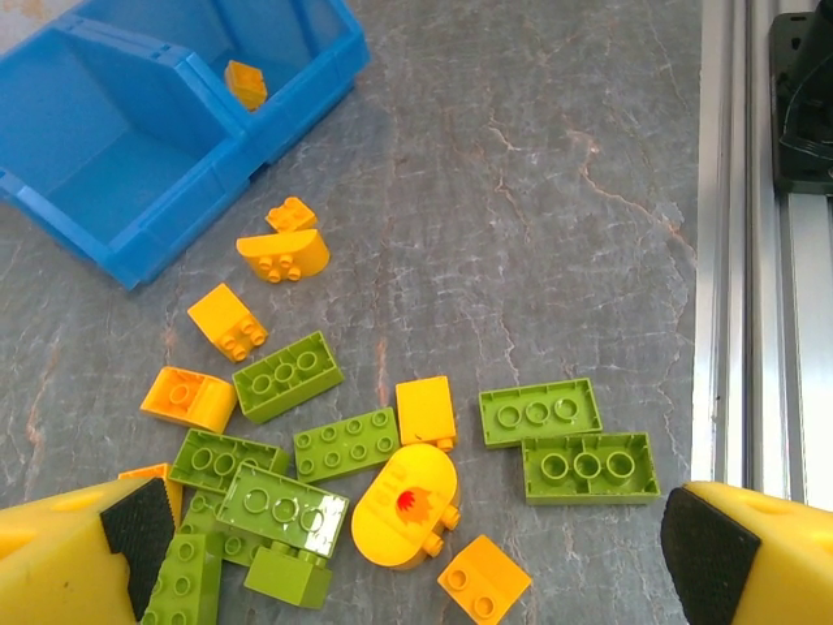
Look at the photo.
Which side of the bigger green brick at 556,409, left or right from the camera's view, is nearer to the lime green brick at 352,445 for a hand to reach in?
left

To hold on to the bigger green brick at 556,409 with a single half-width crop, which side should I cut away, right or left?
left

